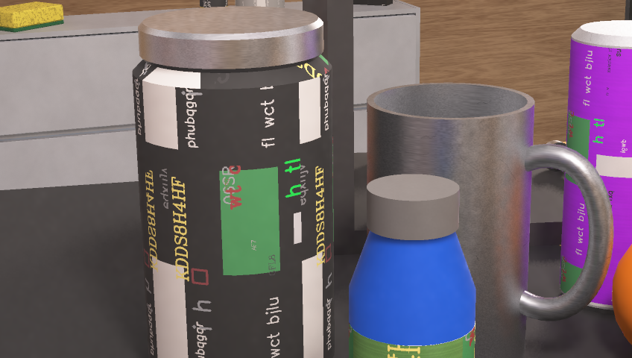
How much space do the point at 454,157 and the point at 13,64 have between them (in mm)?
1529

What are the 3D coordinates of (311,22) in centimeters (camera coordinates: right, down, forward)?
(-0.2, -6.2, 47.9)

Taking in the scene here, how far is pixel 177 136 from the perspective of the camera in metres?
0.47

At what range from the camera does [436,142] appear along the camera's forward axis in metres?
0.48

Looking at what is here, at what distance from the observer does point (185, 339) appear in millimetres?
490

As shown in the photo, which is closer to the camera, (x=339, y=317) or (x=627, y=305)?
(x=627, y=305)

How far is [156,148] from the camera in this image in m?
0.47

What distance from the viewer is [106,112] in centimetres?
197.3

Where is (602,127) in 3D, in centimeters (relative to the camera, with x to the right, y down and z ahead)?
(13.1, -2.4, 55.1)

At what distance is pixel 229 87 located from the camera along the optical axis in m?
0.46

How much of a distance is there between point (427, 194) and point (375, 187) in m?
0.02

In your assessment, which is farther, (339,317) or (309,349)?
(339,317)

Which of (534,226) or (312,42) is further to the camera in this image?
(534,226)

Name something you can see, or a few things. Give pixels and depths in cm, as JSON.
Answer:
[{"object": "bottle", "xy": [412, 274], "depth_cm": 38.1}]

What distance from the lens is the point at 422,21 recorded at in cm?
306.1

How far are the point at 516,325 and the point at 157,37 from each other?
0.20 metres

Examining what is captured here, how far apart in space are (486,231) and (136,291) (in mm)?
205

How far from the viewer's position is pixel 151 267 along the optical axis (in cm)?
49.5
